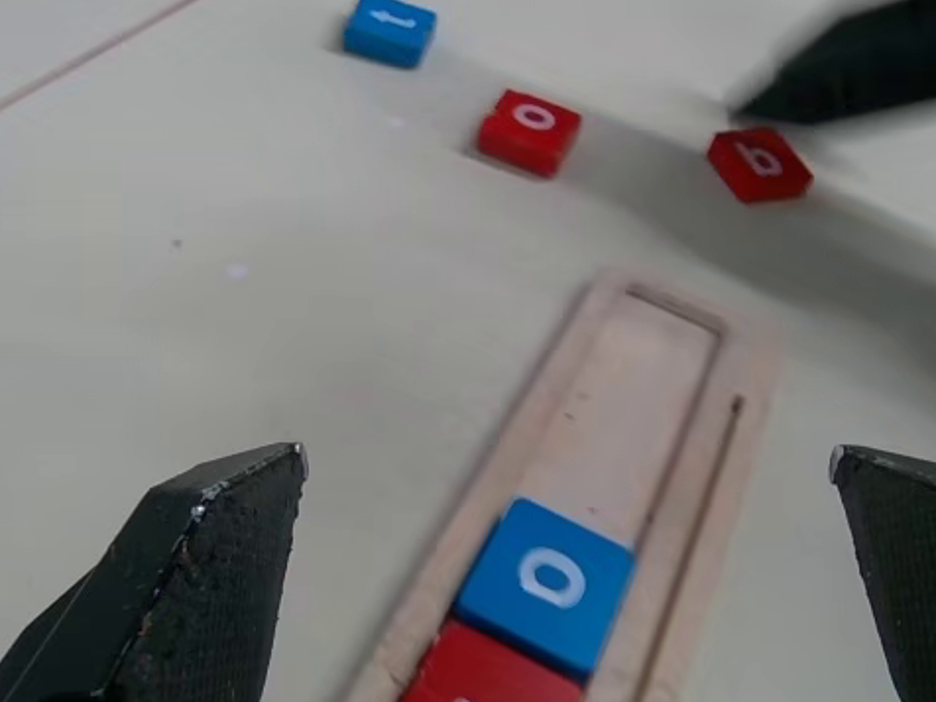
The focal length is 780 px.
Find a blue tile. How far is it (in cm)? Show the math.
Pixel: (545, 588)
Edge pixels: (483, 554), (611, 619)
Apparent size = sqrt((611 - 483)**2 + (619 - 554)**2) = 144 px
Physical size ~ 3.0 cm
Distance = focal length * physical size / apparent size = 780 * 3.0 / 144 = 16.2 cm
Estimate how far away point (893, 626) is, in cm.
8.8
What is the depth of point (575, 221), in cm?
24.8
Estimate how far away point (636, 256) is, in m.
0.244
